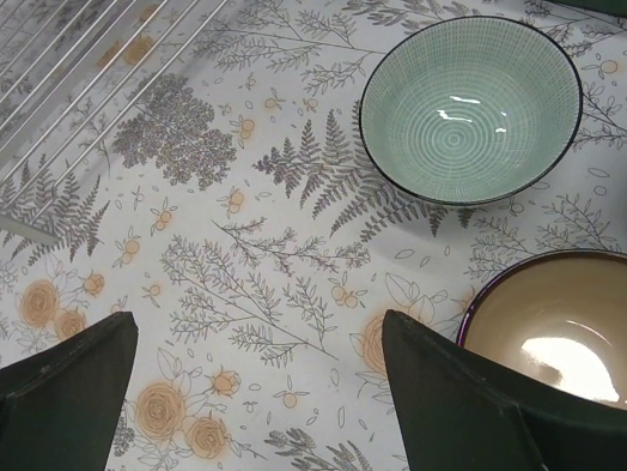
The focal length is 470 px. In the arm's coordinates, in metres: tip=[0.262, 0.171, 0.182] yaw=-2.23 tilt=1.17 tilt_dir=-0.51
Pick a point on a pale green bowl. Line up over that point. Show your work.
Pale green bowl: pixel (470, 107)
Going straight down, the gripper lands at: (347, 359)
Gap right in the picture ≈ 0.088 m
Gap up in the picture ≈ 0.149 m
Picture right, in the arm's axes = (cos(yaw), sin(yaw)) = (cos(-2.23), sin(-2.23)) = (-0.612, -0.790)
Picture up, in the arm's axes = (-sin(yaw), cos(yaw)) = (0.790, -0.612)
Move = gap right × picture right + gap up × picture up = 0.088 × (-0.612, -0.790) + 0.149 × (0.790, -0.612) = (0.064, -0.161) m
New position = tip + move = (0.262, 0.171) + (0.064, -0.161) = (0.326, 0.010) m
Distance to move = √(0.064² + (-0.161)²) = 0.173 m
Lined up already (within 0.02 m)? 0.173 ≥ 0.02, so no
